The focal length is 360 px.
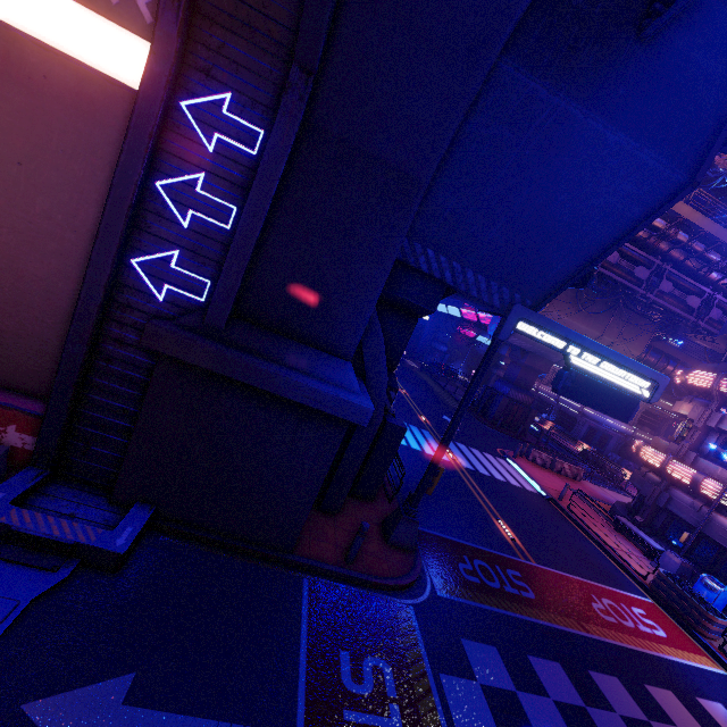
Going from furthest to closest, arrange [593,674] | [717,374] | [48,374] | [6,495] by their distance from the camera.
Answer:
[717,374], [593,674], [48,374], [6,495]

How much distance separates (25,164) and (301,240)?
16.6ft

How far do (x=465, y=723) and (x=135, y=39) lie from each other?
13.5 m

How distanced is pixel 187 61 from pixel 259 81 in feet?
3.91

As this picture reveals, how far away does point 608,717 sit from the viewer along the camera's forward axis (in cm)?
784

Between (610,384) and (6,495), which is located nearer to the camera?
(6,495)

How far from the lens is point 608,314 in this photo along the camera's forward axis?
29672mm

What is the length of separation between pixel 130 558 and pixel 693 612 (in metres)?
17.8

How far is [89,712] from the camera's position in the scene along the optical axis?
4539mm

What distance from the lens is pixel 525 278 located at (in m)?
10.1

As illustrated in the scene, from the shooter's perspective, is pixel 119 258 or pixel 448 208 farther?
pixel 448 208

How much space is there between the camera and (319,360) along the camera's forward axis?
7.48 metres

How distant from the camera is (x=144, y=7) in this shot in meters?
5.93

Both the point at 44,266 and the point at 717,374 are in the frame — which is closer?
the point at 44,266

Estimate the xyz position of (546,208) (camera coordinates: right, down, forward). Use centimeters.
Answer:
(425, -359, 842)

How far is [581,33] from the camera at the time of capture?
6.54m

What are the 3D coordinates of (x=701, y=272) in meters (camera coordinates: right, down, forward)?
(24.46, -6.62, 26.31)

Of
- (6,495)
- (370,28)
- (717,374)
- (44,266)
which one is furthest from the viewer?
(717,374)

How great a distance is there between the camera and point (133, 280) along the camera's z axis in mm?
6789

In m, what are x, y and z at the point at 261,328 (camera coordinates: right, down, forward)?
(-2.04, -0.70, 7.31)

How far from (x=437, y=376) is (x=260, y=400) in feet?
146

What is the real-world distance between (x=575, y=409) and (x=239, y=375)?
169 feet

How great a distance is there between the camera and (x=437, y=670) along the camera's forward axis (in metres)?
7.16
